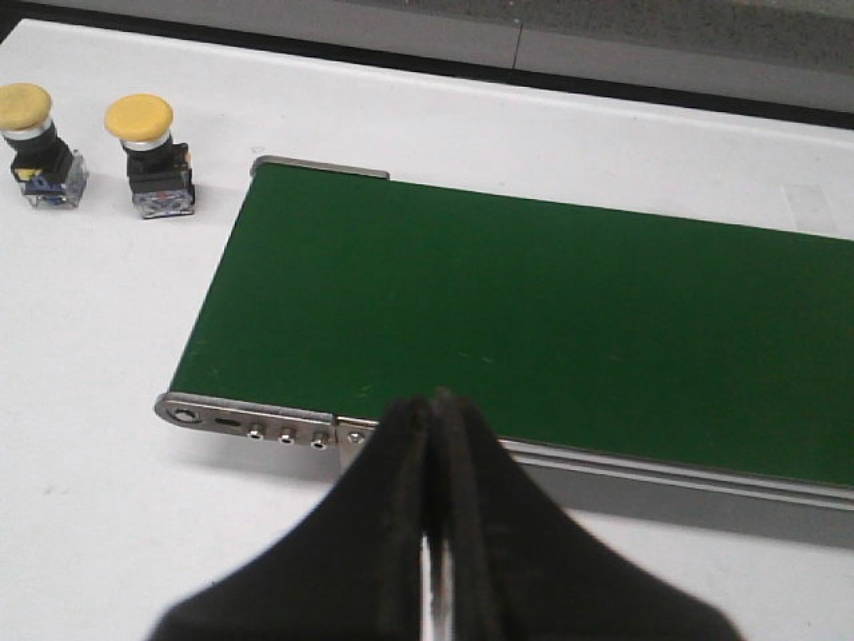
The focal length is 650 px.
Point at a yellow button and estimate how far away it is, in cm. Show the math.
Position in the image: (140, 116)
Edges: (106, 117), (172, 117)
Size in the image = 172 - 106 = 66 px
Actual size ≈ 3.7 cm
Distance from the camera = focal length · actual size / size in the image = 650 · 3.7 / 66 = 36.4 cm
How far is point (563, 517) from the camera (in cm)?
7.0
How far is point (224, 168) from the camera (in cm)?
47.1
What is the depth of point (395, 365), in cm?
30.9
